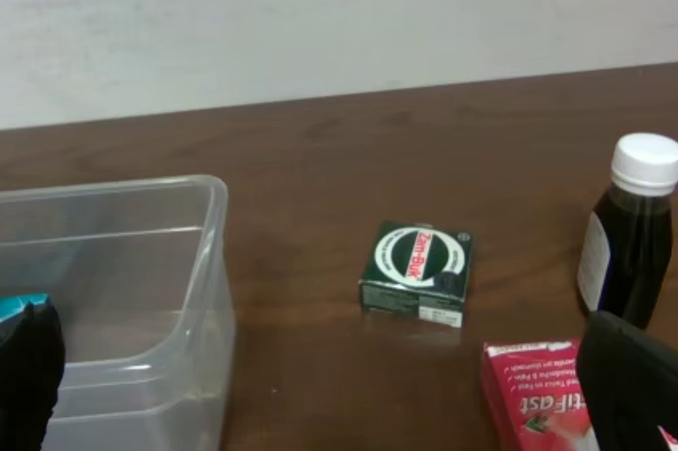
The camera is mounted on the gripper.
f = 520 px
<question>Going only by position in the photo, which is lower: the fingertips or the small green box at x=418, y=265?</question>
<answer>the fingertips</answer>
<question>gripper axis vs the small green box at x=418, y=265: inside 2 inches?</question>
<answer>no</answer>
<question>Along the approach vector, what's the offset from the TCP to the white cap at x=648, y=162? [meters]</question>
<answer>0.154 meters</answer>
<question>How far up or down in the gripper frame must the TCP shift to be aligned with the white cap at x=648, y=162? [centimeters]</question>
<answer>3.3 centimeters down</answer>
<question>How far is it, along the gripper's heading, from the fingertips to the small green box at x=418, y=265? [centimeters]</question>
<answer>19.4 centimeters</answer>
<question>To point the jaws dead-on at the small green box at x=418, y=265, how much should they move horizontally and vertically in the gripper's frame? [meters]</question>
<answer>0.059 meters right, then 0.121 meters down</answer>
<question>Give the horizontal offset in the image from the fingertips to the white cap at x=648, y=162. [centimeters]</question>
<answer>15.6 centimeters right</answer>
